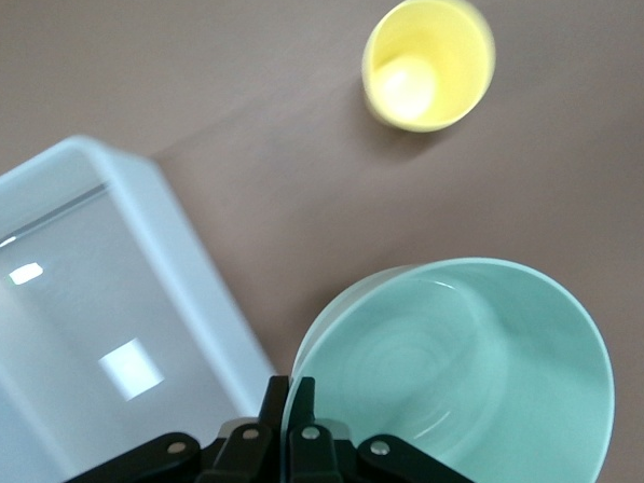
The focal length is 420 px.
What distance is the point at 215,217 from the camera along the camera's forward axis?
343mm

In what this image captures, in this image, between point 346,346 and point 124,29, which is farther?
point 124,29

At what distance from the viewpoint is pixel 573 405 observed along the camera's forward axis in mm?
174

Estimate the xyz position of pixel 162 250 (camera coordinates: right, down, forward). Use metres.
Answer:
(-0.097, 0.006, 0.253)

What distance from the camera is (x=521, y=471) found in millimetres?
181

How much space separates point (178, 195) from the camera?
0.34 metres

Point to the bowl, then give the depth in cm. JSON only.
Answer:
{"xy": [476, 373], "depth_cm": 20.6}

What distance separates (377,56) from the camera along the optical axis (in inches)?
12.05

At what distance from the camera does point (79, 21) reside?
31.3 cm

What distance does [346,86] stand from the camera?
1.067 ft

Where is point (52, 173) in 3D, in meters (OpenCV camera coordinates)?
(-0.165, -0.042, 0.252)

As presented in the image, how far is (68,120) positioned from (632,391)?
53.6 cm

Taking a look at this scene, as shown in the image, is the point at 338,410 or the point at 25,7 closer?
the point at 338,410

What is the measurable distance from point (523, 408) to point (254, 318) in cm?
22.8

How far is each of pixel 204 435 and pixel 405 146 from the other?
1.016ft

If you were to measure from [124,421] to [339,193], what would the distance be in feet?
0.93

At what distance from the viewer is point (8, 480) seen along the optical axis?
35.3cm

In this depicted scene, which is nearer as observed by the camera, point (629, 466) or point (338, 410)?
point (338, 410)
